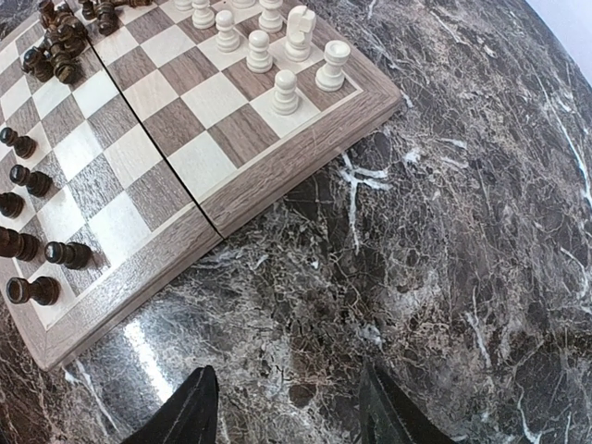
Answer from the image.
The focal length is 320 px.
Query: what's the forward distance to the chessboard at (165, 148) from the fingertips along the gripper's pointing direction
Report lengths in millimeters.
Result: 105 millimeters.
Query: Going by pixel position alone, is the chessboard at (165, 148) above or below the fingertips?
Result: Above.
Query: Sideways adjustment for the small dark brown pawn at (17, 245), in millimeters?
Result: 152 millimeters to the left.
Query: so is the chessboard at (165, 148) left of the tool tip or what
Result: Yes.
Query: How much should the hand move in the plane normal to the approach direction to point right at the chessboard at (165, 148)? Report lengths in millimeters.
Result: 69 millimeters to the left and 53 millimeters up.
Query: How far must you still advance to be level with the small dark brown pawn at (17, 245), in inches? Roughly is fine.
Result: 2 inches.
